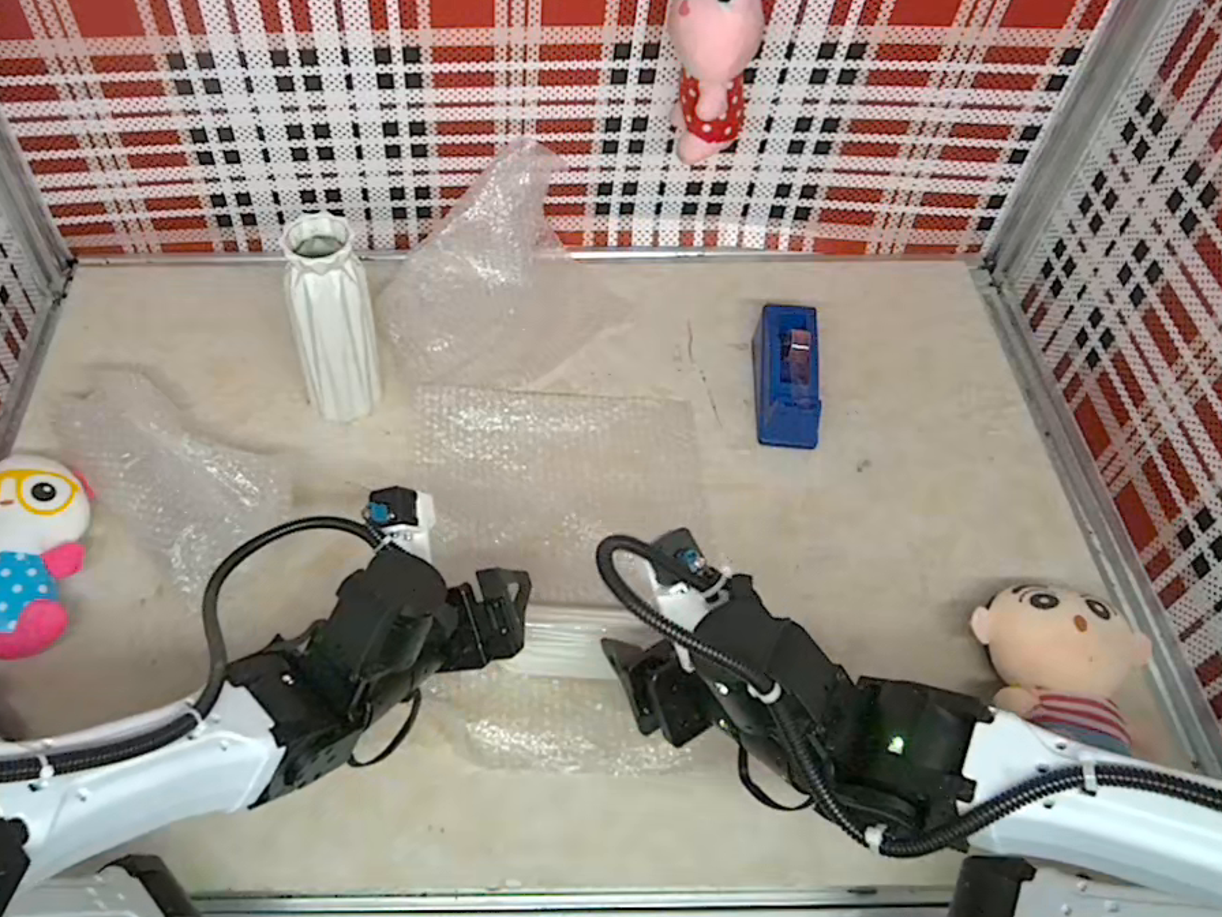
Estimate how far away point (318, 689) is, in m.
0.647
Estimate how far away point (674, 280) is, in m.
1.241
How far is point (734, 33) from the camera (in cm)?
92.9
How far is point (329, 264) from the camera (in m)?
0.915
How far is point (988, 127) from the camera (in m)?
1.142
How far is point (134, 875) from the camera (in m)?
0.661
